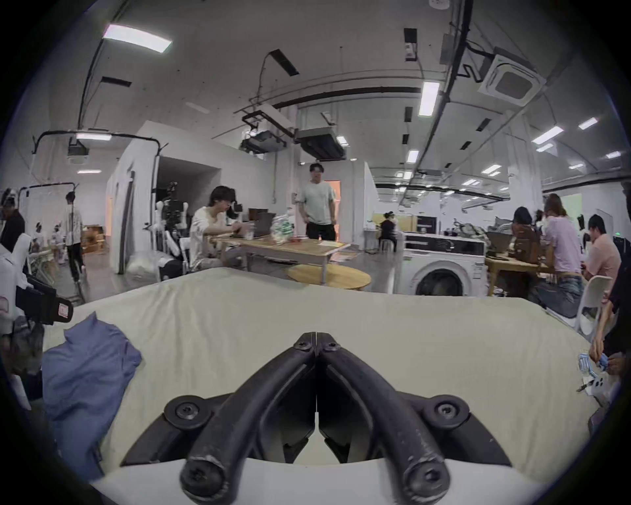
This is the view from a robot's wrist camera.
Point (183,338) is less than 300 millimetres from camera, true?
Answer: No
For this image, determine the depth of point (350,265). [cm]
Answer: Approx. 414.6 centimetres
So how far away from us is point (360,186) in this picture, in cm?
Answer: Approx. 585.9 centimetres
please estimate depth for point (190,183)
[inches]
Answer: Approx. 180.8 inches
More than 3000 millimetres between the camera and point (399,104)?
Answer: Yes
